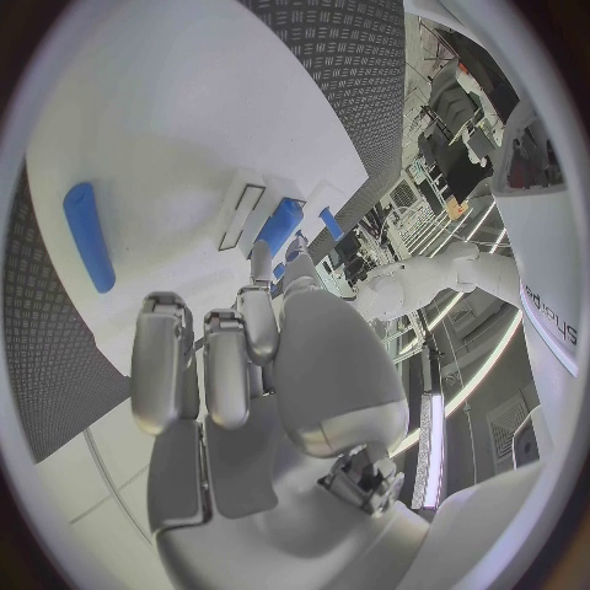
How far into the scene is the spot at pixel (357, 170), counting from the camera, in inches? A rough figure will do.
It's about 8 inches away.
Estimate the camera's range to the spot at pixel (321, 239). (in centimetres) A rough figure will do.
It's roughly 44 centimetres from the lens.
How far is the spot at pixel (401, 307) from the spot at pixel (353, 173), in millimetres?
Estimated: 273 millimetres.
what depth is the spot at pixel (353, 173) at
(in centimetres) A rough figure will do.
21 centimetres from the camera.
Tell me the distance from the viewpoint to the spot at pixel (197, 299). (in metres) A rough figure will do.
0.18 metres from the camera.
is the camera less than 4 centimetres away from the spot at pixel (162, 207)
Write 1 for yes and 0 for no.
0
